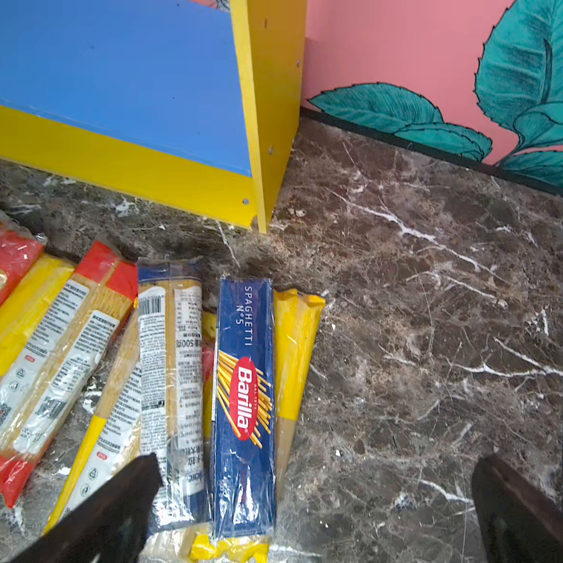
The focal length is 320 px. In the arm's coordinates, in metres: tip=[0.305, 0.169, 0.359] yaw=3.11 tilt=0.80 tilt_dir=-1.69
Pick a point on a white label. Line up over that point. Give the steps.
White label: at (13, 390)
Spot straight below the gripper: (290, 421)
Gap right in the picture ~ -0.324 m
Gap up in the picture ~ 0.030 m
Picture right, in the arm's axes = (cos(yaw), sin(yaw)) = (cos(3.11), sin(3.11)) = (-1.000, 0.032)
Picture up, in the arm's axes = (-sin(yaw), cos(yaw)) = (-0.032, -1.000)
Move = gap right * picture right + gap up * picture up = -0.324 * (-1.000, 0.032) + 0.030 * (-0.032, -1.000) = (0.323, -0.040) m
New position = tip + move = (0.305, 0.169) + (0.323, -0.040) = (0.628, 0.129) m
Distance to move = sqrt(0.323**2 + (-0.040)**2) = 0.325 m
Lined up before moving (within 0.02 m)? 0.325 >= 0.02, so no
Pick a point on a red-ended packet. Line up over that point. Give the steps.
Red-ended packet: at (0, 450)
Spot straight below the gripper: (290, 421)
Gap right in the picture ~ -0.321 m
Gap up in the picture ~ -0.030 m
Picture right, in the arm's axes = (cos(yaw), sin(yaw)) = (cos(3.11), sin(3.11)) = (-1.000, 0.032)
Picture up, in the arm's axes = (-sin(yaw), cos(yaw)) = (-0.032, -1.000)
Move = gap right * picture right + gap up * picture up = -0.321 * (-1.000, 0.032) + (-0.030) * (-0.032, -1.000) = (0.322, 0.020) m
New position = tip + move = (0.305, 0.169) + (0.322, 0.020) = (0.627, 0.189) m
Distance to move = sqrt(0.322**2 + 0.020**2) = 0.323 m
Lined up before moving (within 0.02 m)? 0.323 >= 0.02, so no
